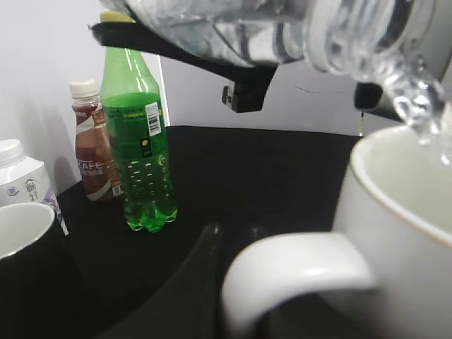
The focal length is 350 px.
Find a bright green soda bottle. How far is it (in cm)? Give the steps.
Location: (138, 148)
Edges: (110, 143), (165, 133)
Span in the image = sqrt((165 - 110)^2 + (143 - 133)^2) = 56 px
Physical span: about 5.8 cm
Depth = focal length * physical span / span in the image = 350 * 5.8 / 56 = 36.2 cm
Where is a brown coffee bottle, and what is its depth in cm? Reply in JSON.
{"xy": [90, 141], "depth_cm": 44.6}
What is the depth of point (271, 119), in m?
0.70
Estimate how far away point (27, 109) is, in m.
0.45
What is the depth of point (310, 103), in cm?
66.7
